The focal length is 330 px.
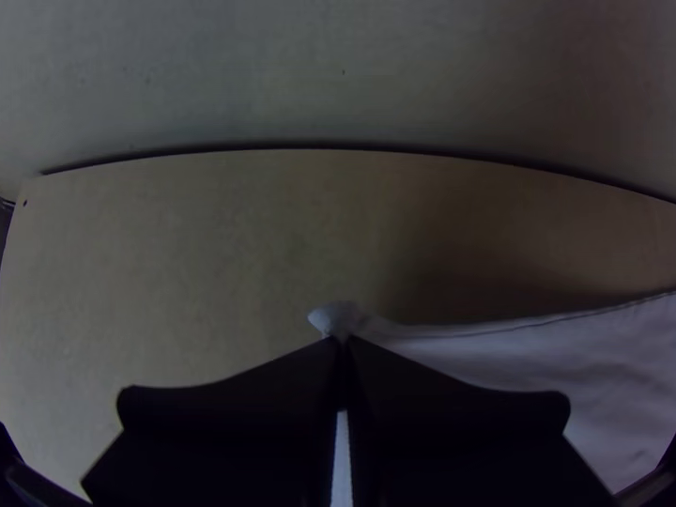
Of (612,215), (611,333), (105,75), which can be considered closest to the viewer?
(105,75)

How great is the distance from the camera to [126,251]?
0.19 metres

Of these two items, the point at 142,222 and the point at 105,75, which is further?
the point at 142,222

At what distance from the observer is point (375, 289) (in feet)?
0.60

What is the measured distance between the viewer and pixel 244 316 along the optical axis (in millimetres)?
179

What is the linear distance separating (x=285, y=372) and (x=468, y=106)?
0.19 metres

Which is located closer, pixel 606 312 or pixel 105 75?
pixel 105 75

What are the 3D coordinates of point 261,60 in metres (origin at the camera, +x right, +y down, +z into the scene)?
(-0.042, -0.107, 0.153)

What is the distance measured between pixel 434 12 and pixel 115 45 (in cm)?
17.2

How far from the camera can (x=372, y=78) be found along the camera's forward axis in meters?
0.17

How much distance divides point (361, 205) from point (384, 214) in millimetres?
15

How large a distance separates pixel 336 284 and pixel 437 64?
0.14 meters

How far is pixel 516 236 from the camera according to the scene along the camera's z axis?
0.629 feet

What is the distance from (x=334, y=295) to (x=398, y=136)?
0.12 meters

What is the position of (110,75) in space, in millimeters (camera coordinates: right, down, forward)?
(-144, -113, 143)

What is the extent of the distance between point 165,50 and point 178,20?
24 mm

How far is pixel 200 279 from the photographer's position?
0.606 ft

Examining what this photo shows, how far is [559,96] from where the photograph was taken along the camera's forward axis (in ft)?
0.49

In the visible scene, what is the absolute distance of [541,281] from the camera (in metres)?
0.18

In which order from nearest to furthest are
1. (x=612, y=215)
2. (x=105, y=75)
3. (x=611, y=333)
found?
(x=105, y=75) < (x=611, y=333) < (x=612, y=215)

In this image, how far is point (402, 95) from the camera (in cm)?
17.6

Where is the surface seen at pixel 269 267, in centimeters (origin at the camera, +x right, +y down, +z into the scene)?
(-4.0, 0.8, 18.6)

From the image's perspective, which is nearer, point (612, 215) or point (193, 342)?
point (193, 342)
